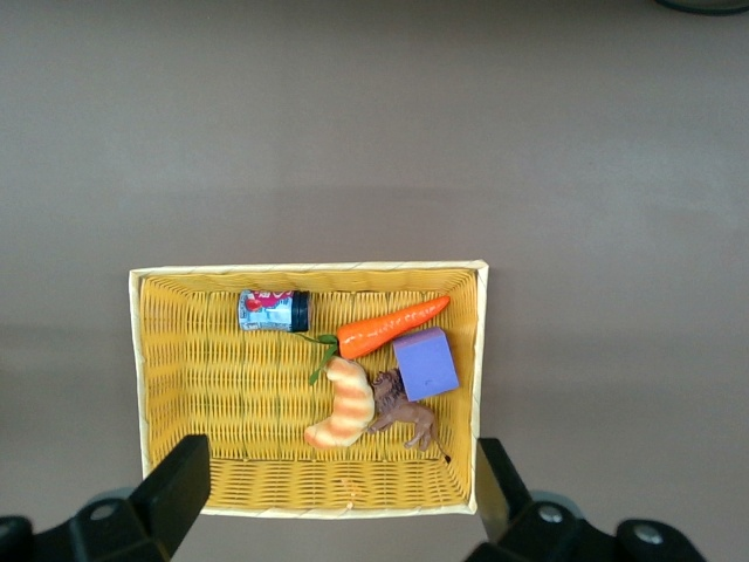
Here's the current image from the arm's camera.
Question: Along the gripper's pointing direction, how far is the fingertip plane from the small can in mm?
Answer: 345 mm.

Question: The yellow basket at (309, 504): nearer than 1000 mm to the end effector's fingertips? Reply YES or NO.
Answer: YES.

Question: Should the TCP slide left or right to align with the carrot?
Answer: Right.

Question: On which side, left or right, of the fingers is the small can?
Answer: Left.

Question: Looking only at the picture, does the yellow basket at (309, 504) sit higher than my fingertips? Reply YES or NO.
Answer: NO.

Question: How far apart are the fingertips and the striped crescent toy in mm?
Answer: 385 mm.

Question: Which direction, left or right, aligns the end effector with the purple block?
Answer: Right.

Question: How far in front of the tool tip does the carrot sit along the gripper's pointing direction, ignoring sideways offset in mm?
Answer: 362 mm.

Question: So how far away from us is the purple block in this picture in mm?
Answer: 503 mm.

